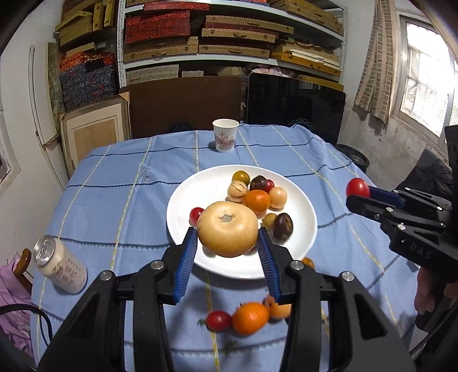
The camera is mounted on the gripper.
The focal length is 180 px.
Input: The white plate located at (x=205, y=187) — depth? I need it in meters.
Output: 0.354 meters
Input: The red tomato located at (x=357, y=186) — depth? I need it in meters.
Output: 0.142 meters
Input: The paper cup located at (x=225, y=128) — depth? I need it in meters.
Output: 0.444 meters
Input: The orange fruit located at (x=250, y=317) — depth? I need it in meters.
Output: 0.156 meters
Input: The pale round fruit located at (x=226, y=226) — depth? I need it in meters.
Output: 0.109 meters
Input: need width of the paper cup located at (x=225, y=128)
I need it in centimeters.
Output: 5.9 centimeters
